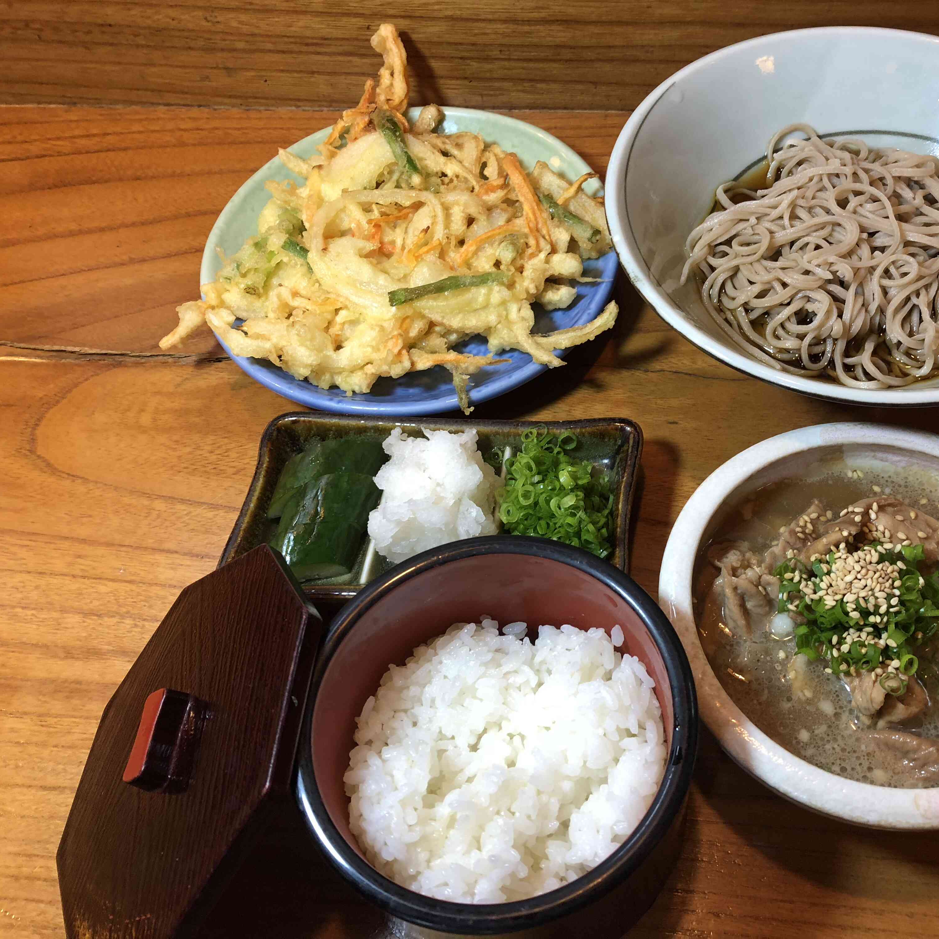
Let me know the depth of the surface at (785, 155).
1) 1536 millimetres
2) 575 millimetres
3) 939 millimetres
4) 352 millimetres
4
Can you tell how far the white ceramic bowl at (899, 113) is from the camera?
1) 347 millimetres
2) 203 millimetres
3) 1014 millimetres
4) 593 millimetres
1
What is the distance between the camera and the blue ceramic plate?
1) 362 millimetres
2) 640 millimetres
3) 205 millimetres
1
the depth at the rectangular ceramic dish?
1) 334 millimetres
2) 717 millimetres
1
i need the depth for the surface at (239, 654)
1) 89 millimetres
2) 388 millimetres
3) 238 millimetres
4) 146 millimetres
3
